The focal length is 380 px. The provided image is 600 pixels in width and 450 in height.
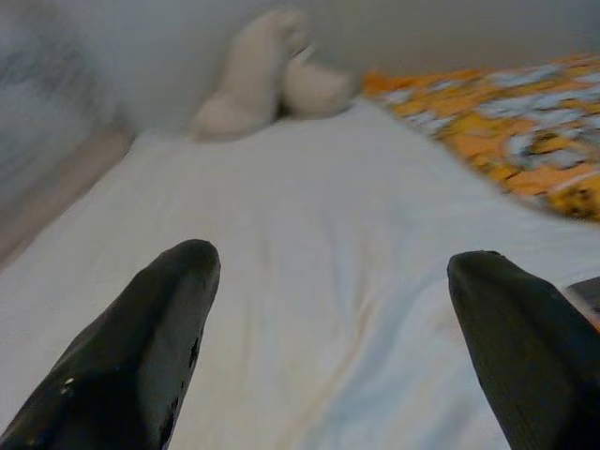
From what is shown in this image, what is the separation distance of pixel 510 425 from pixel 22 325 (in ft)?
1.808

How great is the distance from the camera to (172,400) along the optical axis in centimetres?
7.3

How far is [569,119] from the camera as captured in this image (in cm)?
73.3

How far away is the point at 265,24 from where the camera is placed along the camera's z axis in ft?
3.338

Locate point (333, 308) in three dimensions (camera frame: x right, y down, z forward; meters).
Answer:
(0.029, 0.086, 0.399)

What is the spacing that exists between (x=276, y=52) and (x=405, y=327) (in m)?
0.885

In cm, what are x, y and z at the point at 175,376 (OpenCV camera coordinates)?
(-2.5, 2.9, 7.4)

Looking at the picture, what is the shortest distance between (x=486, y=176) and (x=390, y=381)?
417 mm

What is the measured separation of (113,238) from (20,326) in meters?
0.199

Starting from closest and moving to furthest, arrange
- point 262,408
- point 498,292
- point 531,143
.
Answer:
point 498,292
point 262,408
point 531,143

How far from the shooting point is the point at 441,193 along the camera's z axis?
0.587 metres

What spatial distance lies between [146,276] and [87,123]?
1.129 metres

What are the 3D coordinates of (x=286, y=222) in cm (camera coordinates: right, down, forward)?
(-2.9, -0.6, 58.2)

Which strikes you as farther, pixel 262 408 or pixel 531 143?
pixel 531 143

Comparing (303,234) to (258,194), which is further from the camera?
(258,194)

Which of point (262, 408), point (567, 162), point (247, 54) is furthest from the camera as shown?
point (247, 54)

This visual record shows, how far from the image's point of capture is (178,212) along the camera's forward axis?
26.74 inches

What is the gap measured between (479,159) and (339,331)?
0.430 meters

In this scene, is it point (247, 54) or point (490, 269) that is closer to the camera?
point (490, 269)

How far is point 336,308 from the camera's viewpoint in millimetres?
399

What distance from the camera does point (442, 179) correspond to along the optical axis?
627 mm

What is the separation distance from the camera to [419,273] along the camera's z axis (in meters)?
0.430

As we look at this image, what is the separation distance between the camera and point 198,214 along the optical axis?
657 mm
